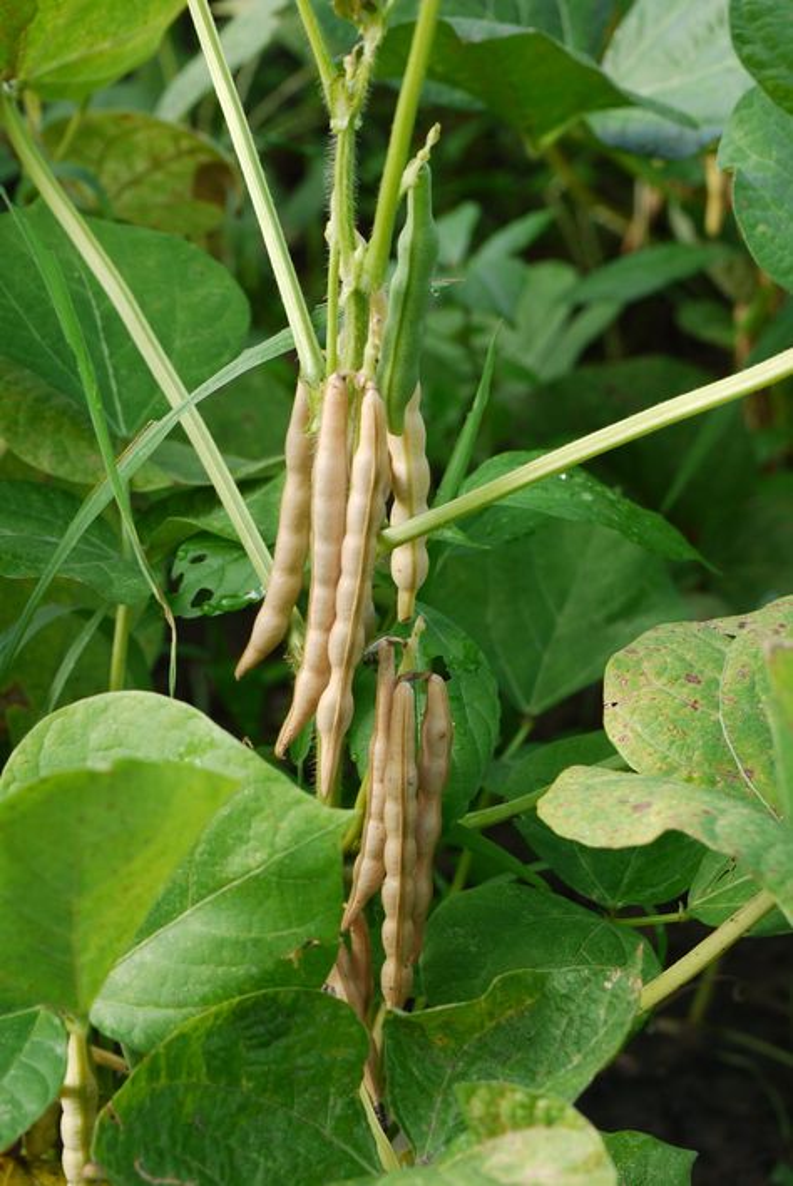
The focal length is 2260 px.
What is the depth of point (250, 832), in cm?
47.1
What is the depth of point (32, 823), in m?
0.42
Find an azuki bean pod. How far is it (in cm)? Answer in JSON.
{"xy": [285, 542], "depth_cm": 50.3}
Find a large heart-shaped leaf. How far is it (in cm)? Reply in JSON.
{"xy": [506, 1042], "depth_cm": 47.7}
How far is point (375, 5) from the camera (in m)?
0.48
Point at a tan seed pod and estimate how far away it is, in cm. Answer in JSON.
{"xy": [353, 587], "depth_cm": 48.5}
